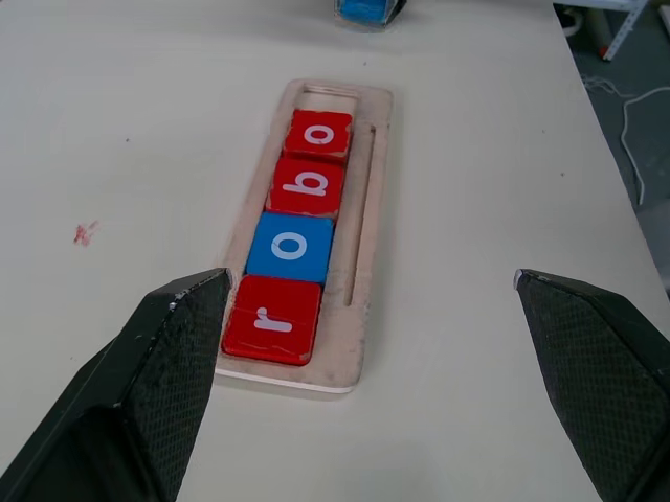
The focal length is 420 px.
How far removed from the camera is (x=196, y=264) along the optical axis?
17.2 centimetres

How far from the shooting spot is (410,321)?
164 mm

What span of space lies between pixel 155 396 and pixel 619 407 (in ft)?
0.243

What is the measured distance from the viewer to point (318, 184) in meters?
0.188

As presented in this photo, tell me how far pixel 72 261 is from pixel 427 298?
148 millimetres

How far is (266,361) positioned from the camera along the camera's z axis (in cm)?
14.9

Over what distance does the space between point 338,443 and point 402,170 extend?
12.9 cm

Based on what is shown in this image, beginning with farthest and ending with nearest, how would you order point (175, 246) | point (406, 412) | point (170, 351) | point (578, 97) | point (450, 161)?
point (578, 97) → point (450, 161) → point (175, 246) → point (406, 412) → point (170, 351)

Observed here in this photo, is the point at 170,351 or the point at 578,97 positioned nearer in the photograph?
the point at 170,351

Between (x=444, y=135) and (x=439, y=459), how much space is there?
158 mm

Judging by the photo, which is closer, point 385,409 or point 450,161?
point 385,409

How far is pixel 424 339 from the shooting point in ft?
0.526

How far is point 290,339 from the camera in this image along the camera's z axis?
0.491 feet

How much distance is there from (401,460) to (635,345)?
0.313 feet

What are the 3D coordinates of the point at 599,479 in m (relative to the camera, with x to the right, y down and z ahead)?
(0.045, 0.039, 0.070)

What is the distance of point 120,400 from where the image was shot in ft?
0.187

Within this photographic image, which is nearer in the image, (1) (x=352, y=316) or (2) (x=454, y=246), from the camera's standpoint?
(1) (x=352, y=316)

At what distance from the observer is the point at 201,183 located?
7.72 inches

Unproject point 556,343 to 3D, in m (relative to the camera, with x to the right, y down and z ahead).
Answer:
(0.045, 0.019, 0.083)

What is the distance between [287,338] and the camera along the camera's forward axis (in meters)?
0.150

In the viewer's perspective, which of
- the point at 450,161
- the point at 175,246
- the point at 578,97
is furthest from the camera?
the point at 578,97

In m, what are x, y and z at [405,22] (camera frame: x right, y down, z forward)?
(0.047, -0.156, 0.276)

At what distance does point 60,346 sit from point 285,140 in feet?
0.423
